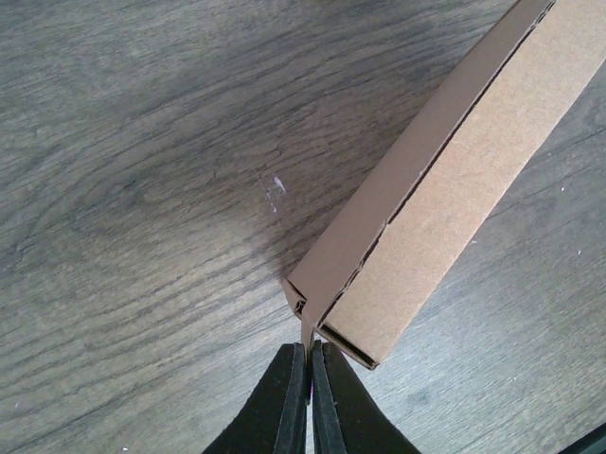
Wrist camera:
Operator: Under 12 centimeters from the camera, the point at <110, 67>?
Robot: No.
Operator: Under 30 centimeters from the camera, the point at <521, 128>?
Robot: Yes.
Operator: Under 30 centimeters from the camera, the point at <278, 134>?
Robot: Yes.
